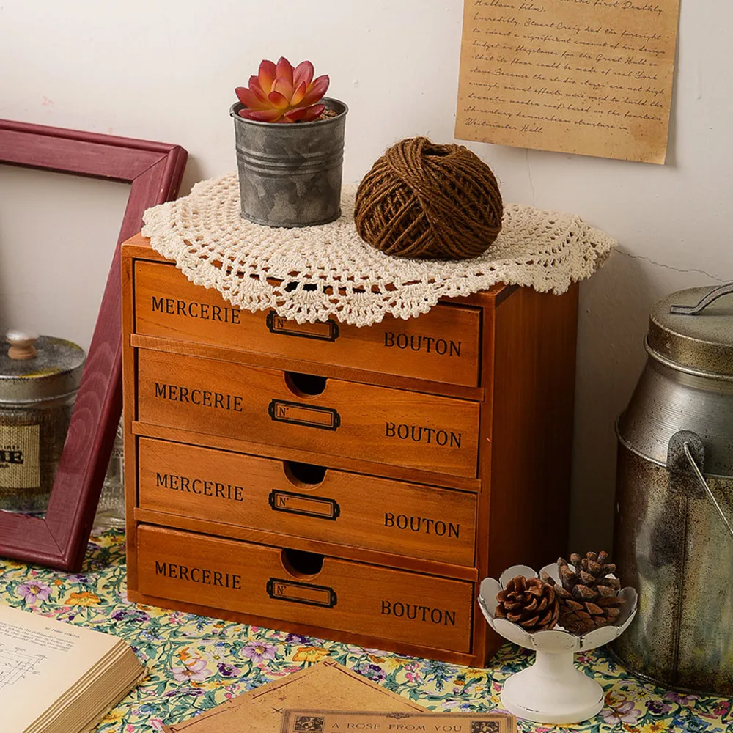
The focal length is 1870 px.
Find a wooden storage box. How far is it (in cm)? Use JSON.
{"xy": [342, 459], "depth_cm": 121.5}
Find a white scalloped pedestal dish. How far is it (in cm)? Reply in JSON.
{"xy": [553, 658], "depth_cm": 117.4}
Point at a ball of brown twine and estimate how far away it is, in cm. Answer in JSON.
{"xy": [429, 201], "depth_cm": 115.0}
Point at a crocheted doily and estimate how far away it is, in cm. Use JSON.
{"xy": [351, 261], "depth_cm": 117.8}
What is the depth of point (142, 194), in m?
1.391
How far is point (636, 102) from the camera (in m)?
1.264
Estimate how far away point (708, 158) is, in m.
1.264
